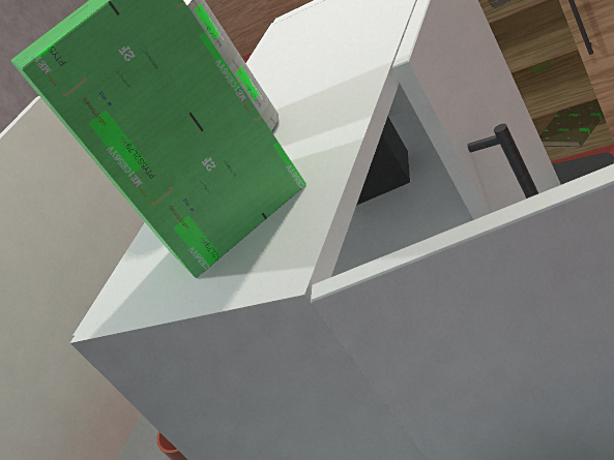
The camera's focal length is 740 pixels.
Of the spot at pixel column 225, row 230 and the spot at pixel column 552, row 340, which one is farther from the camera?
the spot at pixel column 225, row 230
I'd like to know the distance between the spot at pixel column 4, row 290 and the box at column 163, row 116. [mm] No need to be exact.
605 mm
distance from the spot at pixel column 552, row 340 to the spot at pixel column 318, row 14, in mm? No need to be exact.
468 mm
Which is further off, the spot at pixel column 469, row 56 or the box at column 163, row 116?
the spot at pixel column 469, row 56
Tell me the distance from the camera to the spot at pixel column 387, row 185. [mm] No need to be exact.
729 mm
